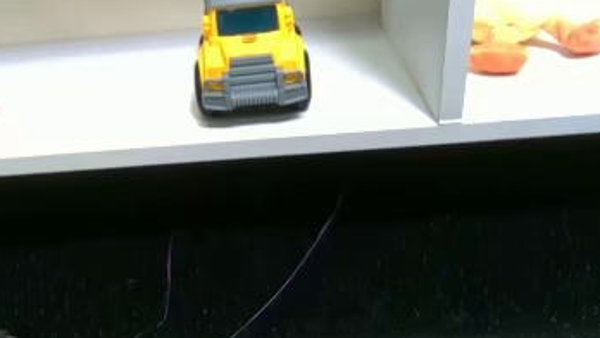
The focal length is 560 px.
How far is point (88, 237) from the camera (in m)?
0.40
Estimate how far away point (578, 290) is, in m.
0.32
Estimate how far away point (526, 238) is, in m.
0.36
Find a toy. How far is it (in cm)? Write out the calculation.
Pixel: (254, 57)
Edge pixels: (201, 39), (301, 33)
Span in pixels = sqrt((301 - 201)^2 + (39 - 33)^2) = 100 px
Physical span ≈ 5.0 cm
Distance from the camera = focal length * physical span / span in pixels = 560 * 5.0 / 100 = 28.0 cm
